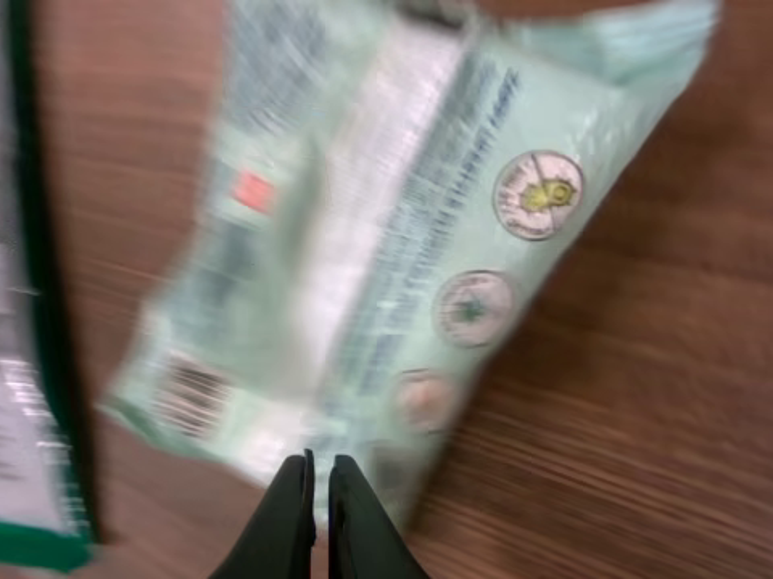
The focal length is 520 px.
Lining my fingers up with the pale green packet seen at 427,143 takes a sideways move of 0.9 inches to the right.
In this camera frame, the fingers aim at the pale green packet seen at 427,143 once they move up.
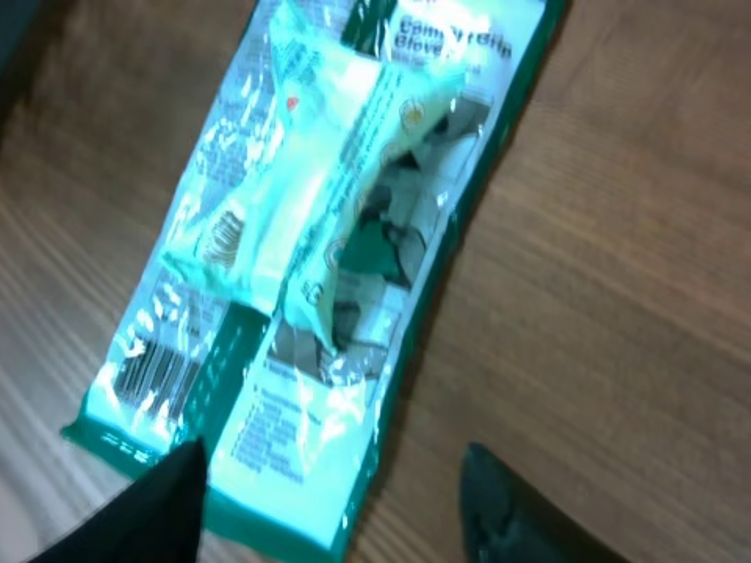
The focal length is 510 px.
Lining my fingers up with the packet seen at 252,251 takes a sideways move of 1.2 inches to the left.
